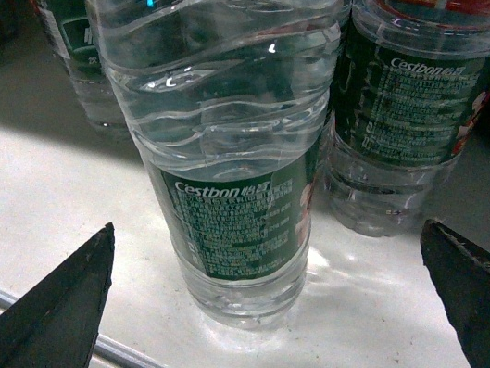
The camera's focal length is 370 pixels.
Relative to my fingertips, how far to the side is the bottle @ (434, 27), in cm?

6.2 centimetres right

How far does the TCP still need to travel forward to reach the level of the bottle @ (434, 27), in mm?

57 millimetres

